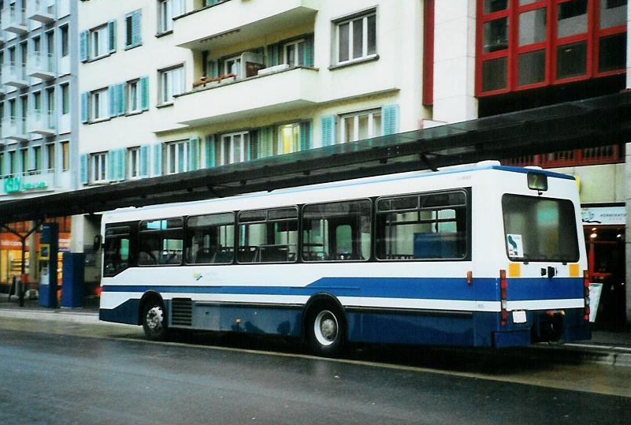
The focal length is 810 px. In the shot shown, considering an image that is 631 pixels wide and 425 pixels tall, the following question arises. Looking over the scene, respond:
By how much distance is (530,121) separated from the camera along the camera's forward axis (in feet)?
43.0

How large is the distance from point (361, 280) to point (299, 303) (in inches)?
64.5

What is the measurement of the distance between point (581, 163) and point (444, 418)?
39.6 ft

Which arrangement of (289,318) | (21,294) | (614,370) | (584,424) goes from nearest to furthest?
1. (584,424)
2. (614,370)
3. (289,318)
4. (21,294)

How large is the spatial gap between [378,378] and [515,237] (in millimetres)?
2748

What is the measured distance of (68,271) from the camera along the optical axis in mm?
29900

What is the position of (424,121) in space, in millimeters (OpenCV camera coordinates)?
(2810, -2345, 20730)

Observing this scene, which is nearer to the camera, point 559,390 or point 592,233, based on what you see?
point 559,390

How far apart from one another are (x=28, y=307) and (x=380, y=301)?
23.6 meters

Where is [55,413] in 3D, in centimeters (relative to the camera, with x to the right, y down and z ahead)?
(-277, 214, 861)

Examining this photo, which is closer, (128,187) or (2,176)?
(128,187)

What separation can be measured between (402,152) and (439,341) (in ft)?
16.9

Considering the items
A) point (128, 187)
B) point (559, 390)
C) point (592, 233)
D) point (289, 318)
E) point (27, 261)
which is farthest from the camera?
point (27, 261)

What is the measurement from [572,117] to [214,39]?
761 inches

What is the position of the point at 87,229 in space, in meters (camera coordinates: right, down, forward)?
(-10.96, 0.83, 38.81)

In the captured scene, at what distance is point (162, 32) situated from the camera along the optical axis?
33.8m

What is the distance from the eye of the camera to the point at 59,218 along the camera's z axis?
41445 millimetres

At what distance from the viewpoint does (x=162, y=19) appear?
1346 inches

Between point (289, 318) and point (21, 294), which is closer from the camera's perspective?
point (289, 318)

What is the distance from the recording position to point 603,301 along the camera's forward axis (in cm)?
1828

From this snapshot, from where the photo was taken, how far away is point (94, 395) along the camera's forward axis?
32.0ft

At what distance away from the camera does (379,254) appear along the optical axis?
12586 millimetres

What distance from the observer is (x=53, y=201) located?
28176mm
